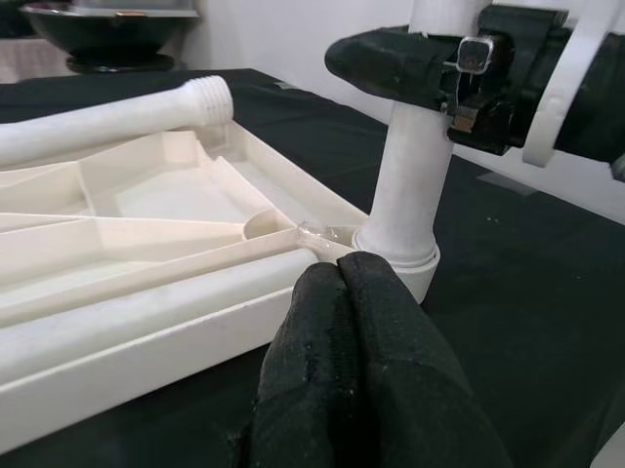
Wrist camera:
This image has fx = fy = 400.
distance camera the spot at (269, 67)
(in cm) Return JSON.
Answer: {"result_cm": 81.3}
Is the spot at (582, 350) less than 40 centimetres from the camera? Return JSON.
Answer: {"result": true}
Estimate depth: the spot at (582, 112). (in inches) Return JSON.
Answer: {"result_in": 6.1}
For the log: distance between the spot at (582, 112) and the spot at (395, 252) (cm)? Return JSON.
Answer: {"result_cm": 11.4}
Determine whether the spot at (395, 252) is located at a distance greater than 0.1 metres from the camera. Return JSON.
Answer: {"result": true}
